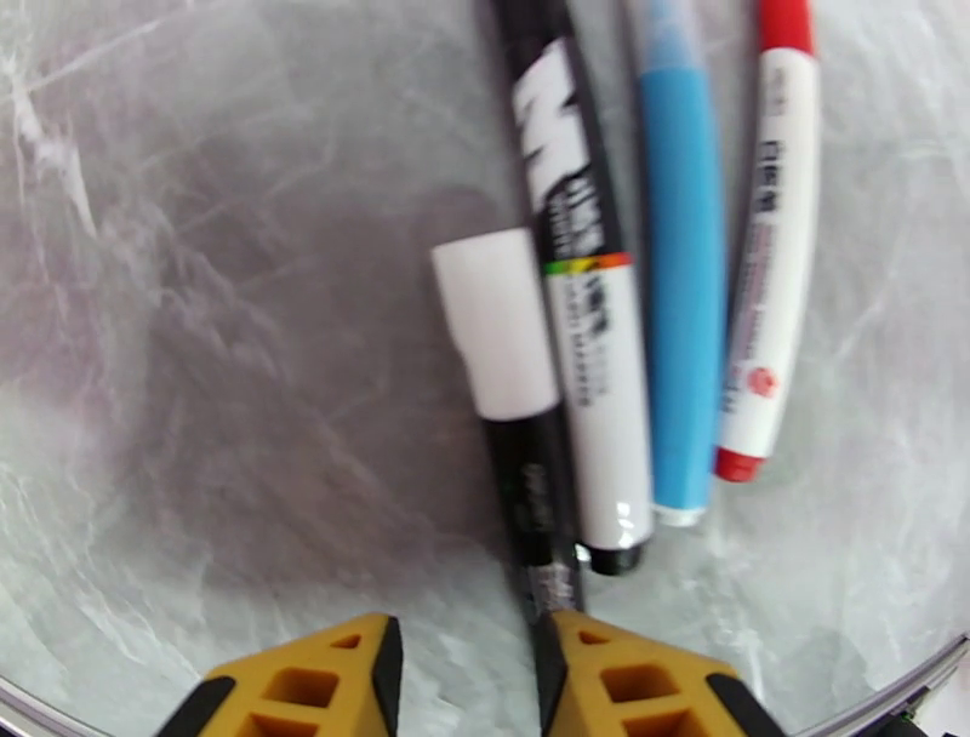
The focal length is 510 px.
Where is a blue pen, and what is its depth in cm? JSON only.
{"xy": [689, 280], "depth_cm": 9.1}
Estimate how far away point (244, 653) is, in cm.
10.3
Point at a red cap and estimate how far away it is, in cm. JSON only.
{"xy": [786, 18], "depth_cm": 8.1}
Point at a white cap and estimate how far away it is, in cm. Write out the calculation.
Location: (490, 285)
Endpoints: (479, 237), (517, 418)
Apparent span = sqrt((517 - 479)**2 + (418 - 237)**2) = 185 px
Actual span ~ 3.2 cm
Distance from the camera = focal length * actual span / apparent span = 510 * 3.2 / 185 = 8.8 cm
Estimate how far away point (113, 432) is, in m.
0.087
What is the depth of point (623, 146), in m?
0.095
